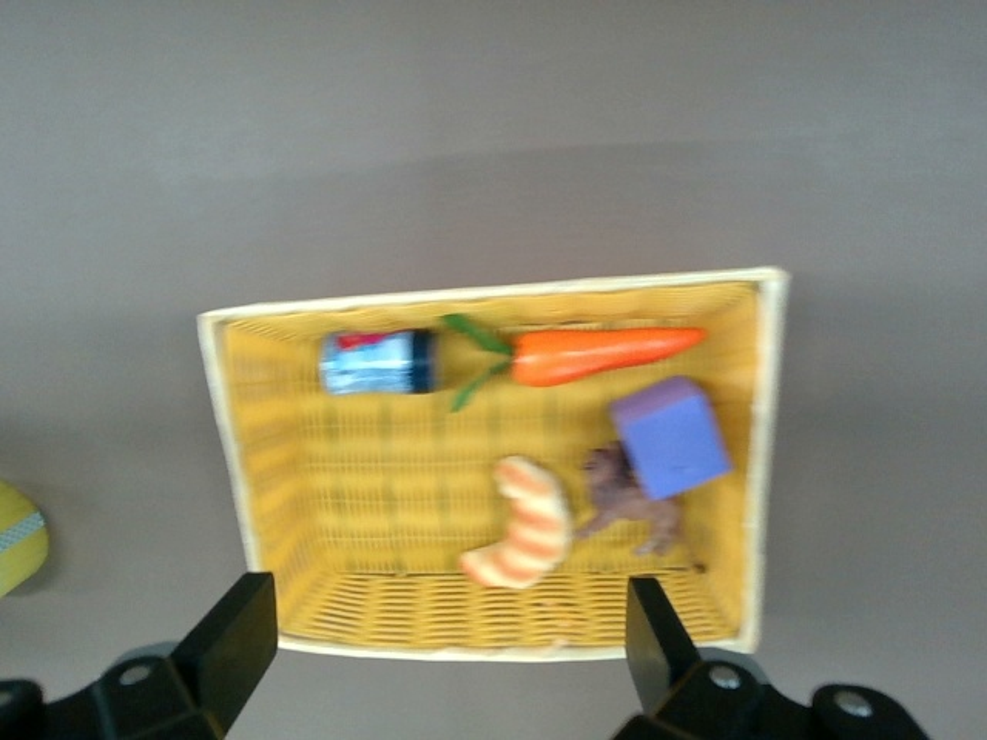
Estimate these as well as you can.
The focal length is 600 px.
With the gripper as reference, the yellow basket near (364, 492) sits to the left.
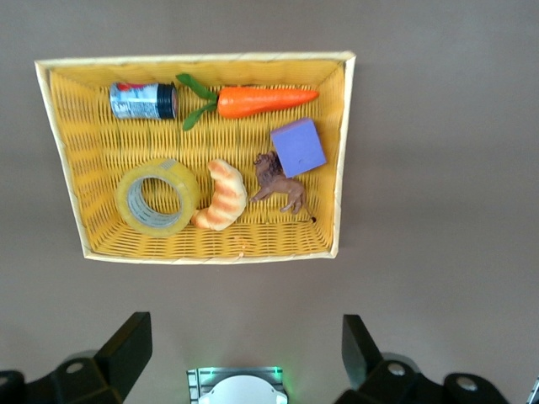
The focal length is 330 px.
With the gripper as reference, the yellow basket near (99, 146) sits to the left.
